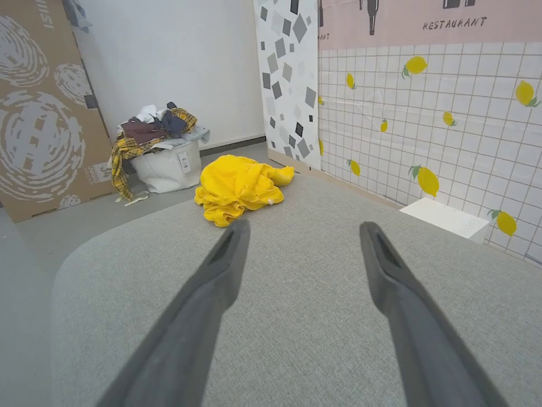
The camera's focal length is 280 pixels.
I want to know how far the surface at (99, 198) is from the camera. The camera is 64.7 in from the surface at (99, 198).
I want to know how far the surface at (263, 379) is from the camera. The camera is 9.5 in from the surface at (263, 379).
I want to know how far the surface at (46, 148) is from the camera. The camera is 55.5 in from the surface at (46, 148).
I want to know how far the surface at (143, 378) is from the camera. The camera is 2.5 in from the surface at (143, 378).
